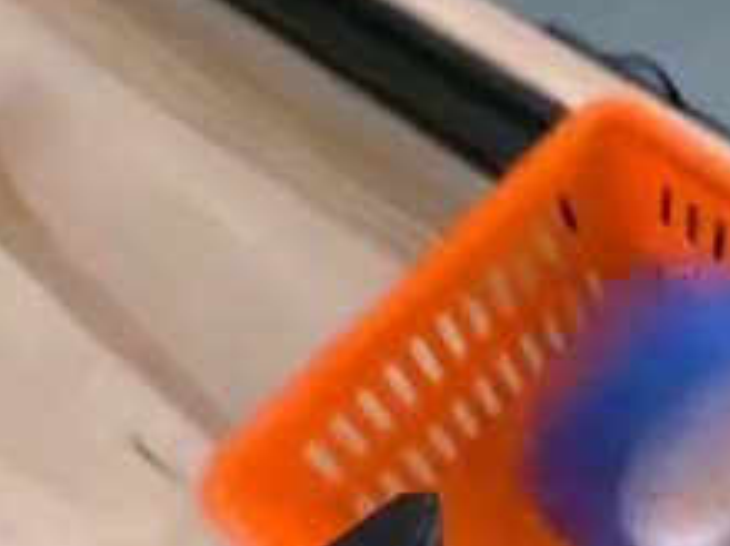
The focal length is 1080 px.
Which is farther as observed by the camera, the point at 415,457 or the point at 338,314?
the point at 338,314

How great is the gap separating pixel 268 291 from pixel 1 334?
0.072 m

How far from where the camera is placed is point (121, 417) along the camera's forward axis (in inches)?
10.92

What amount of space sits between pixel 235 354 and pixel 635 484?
11.8cm

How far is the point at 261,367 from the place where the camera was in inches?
10.76

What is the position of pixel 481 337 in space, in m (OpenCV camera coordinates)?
(0.025, 0.014, 0.224)

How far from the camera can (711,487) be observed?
0.618 feet

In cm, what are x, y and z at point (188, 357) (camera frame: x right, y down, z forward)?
(-4.3, 2.2, 28.1)

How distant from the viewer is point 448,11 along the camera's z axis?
300mm

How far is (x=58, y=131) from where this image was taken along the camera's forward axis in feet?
1.089

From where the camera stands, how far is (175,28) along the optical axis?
0.341 meters

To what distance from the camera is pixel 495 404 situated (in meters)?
0.242

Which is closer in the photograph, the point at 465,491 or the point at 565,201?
the point at 565,201

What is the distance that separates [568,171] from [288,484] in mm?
81

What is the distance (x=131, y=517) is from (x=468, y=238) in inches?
4.43

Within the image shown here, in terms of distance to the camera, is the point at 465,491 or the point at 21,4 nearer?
the point at 465,491

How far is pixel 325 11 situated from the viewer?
31.6 cm
